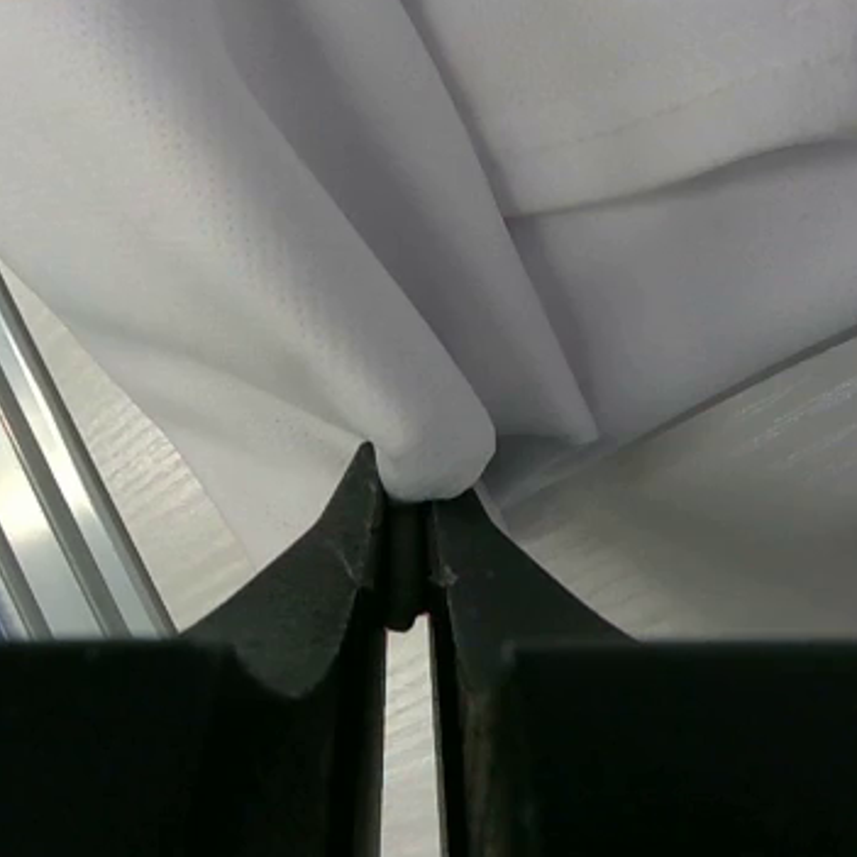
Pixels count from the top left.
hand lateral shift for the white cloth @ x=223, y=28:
left: 0.025 m
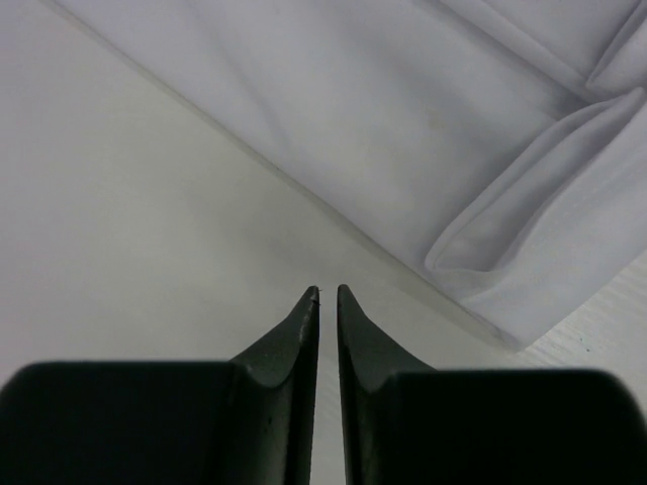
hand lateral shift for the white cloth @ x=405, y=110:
right: 0.033 m
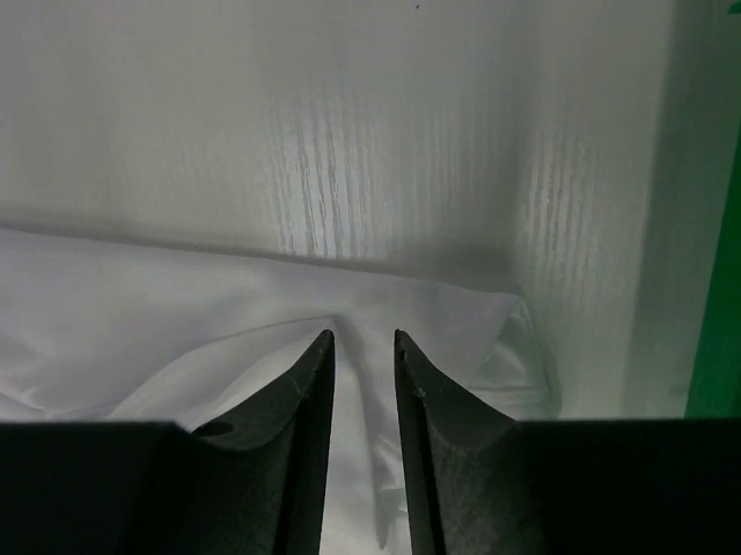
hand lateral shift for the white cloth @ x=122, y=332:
left: 0.113 m
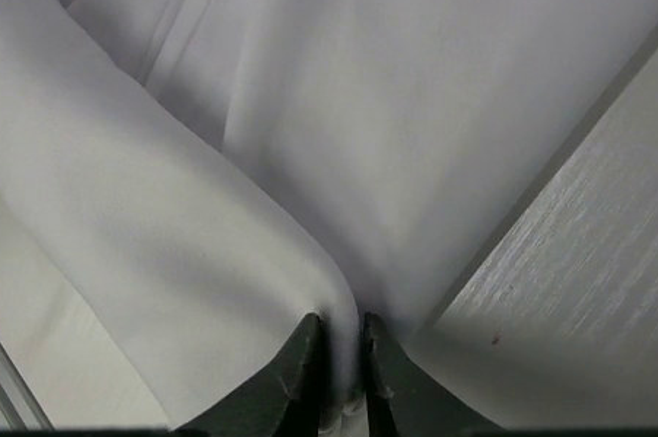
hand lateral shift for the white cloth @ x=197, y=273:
left: 0.042 m
